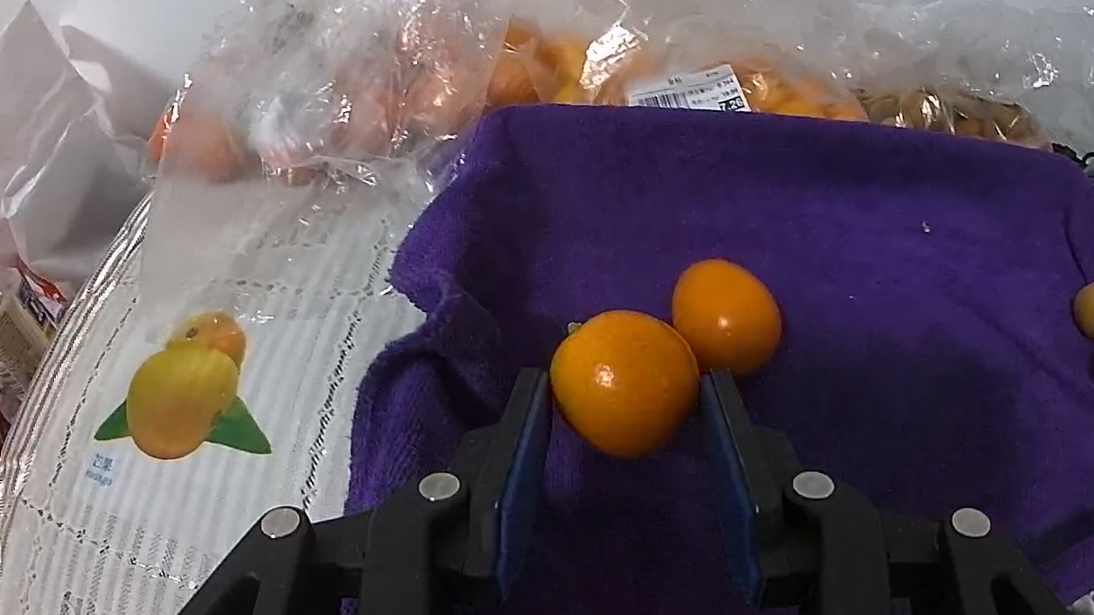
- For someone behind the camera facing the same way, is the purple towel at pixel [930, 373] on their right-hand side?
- yes
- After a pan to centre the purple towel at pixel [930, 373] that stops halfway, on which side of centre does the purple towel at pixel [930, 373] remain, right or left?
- right
